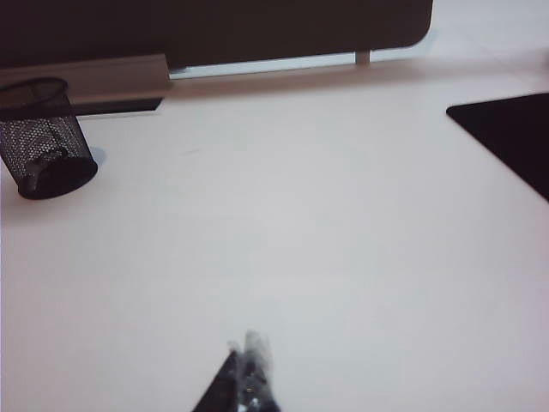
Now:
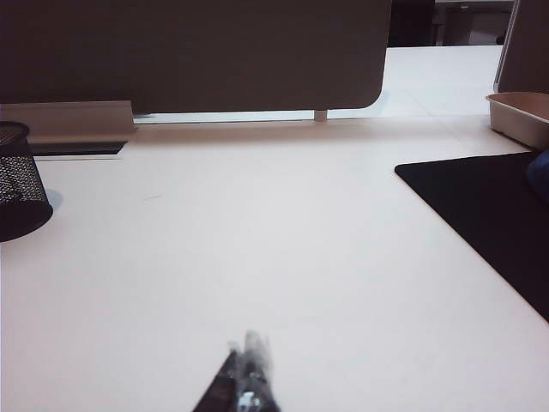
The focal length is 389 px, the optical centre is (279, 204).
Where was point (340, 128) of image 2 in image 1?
[384, 70]
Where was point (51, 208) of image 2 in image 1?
[96, 165]
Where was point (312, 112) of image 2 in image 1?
[353, 55]
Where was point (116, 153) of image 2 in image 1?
[154, 109]
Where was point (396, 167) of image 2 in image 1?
[448, 109]
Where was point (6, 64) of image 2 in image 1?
[42, 24]
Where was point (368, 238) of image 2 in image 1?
[417, 185]
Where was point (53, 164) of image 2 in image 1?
[96, 122]
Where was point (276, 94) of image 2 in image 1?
[314, 38]
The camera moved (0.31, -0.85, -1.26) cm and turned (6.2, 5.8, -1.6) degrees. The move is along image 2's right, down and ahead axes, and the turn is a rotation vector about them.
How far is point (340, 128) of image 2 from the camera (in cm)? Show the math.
Match in image 1: (384, 70)
Lens distortion: small
Without the rotation = (384, 70) rotated by (-6.2, -5.8, 1.6) degrees = (343, 120)
Shift in y = 120 - 128 = -8 px, too small to triangulate
Estimated depth ≈ 66.8 cm
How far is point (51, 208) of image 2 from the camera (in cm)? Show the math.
Match in image 1: (96, 165)
Lens distortion: small
Without the rotation = (96, 165) rotated by (-6.2, -5.8, 1.6) degrees = (47, 200)
Shift in y = 200 - 208 = -8 px, too small to triangulate
Estimated depth ≈ 45.0 cm
